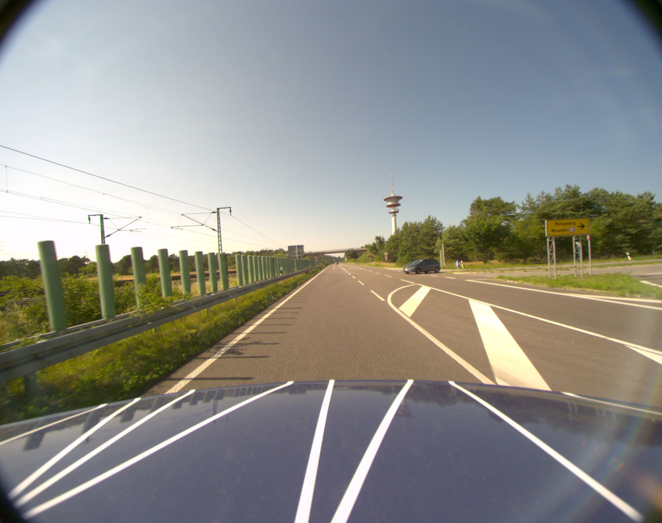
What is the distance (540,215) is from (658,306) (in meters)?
35.1

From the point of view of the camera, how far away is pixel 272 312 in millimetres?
7931

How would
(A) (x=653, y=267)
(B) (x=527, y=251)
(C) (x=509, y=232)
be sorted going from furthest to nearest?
(B) (x=527, y=251), (C) (x=509, y=232), (A) (x=653, y=267)

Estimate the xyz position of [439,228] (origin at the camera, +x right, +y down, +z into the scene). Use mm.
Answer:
(25705, -8585, 55668)

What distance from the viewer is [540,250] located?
35.5 meters

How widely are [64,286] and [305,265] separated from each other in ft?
77.8

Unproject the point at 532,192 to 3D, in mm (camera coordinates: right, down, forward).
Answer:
(30741, -10917, 35720)

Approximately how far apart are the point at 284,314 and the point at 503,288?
35.5ft

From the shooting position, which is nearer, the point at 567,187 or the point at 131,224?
the point at 131,224

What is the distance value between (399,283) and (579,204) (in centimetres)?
4189

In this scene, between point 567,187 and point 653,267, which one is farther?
point 567,187

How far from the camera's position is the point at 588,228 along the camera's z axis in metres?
12.2

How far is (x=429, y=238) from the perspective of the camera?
5555 cm

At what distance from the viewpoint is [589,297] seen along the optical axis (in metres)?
8.63

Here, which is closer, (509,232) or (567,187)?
(509,232)

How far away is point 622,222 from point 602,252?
6089mm

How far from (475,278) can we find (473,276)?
288cm

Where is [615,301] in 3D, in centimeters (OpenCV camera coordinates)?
(953, 127, 783)

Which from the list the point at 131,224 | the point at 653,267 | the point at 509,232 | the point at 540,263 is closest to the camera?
the point at 653,267

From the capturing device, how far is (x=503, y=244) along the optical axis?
34201 mm

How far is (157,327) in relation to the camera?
173 inches

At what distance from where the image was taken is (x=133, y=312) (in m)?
4.34

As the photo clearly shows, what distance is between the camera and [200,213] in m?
26.3
